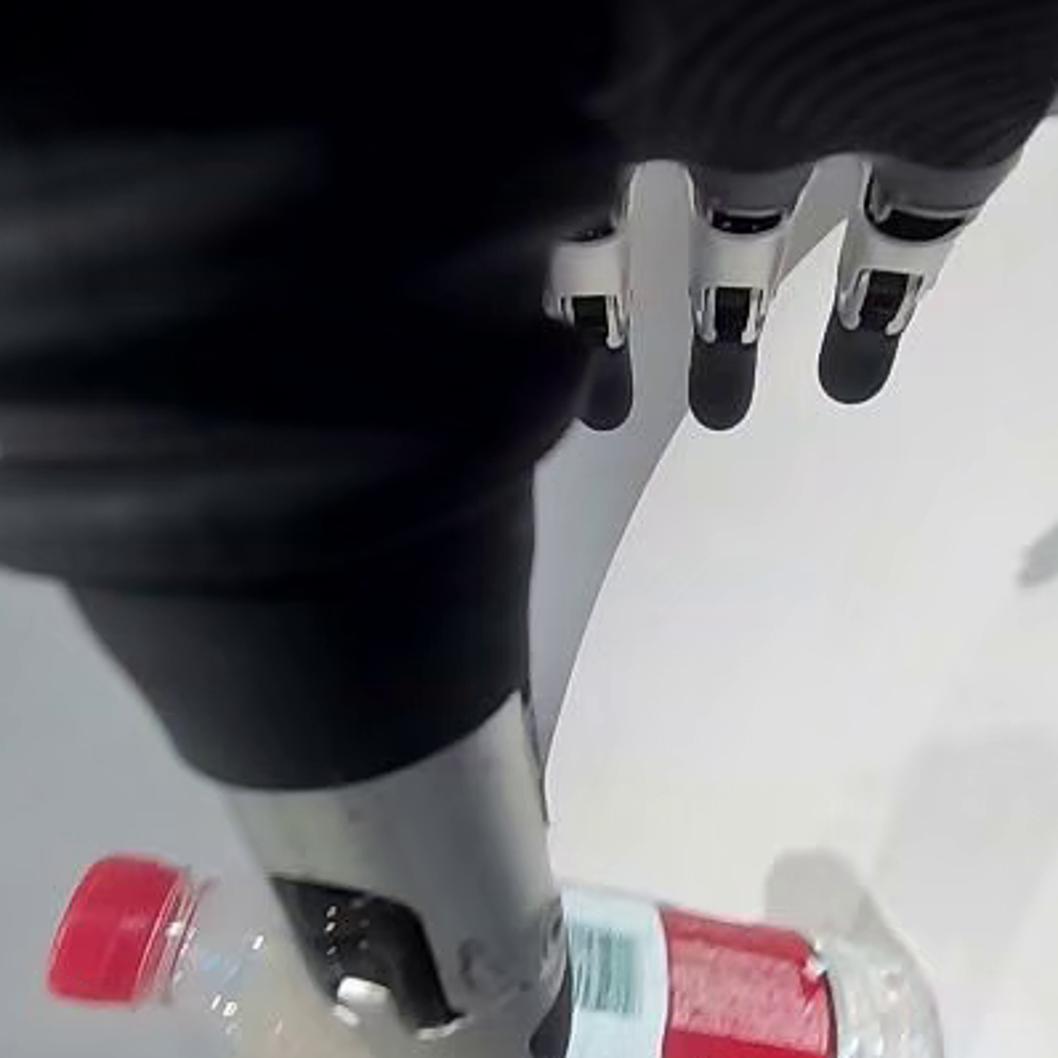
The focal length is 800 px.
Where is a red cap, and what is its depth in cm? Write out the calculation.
Position in the image: (128, 899)
Edges: (67, 911), (166, 951)
Span in pixels = sqrt((166 - 67)^2 + (951 - 911)^2) = 107 px
Actual span: about 2.5 cm
Distance from the camera = focal length * actual span / span in pixels = 800 * 2.5 / 107 = 18.7 cm
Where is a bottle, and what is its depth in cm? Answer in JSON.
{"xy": [727, 1038], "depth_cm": 20.8}
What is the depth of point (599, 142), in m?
0.053
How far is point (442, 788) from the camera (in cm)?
6.8
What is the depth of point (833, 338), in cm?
16.2
